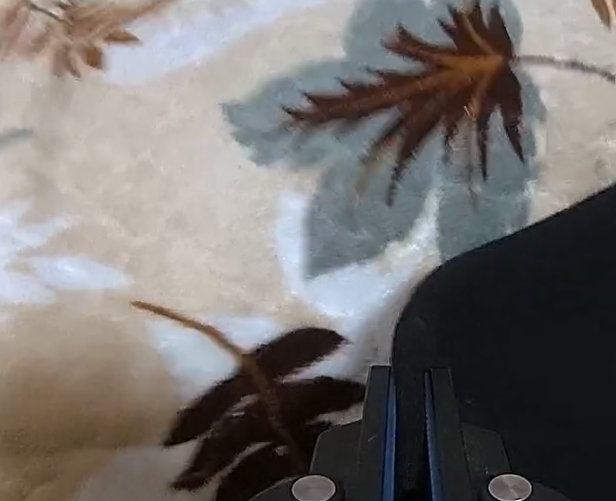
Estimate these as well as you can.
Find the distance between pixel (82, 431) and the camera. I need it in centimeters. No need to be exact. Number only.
13
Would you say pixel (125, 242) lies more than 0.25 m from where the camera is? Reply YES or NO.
NO
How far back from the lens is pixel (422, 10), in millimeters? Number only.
231
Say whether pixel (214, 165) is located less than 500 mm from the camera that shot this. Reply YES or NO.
YES
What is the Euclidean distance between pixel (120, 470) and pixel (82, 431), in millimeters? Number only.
15
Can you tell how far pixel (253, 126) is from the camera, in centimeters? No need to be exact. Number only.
21
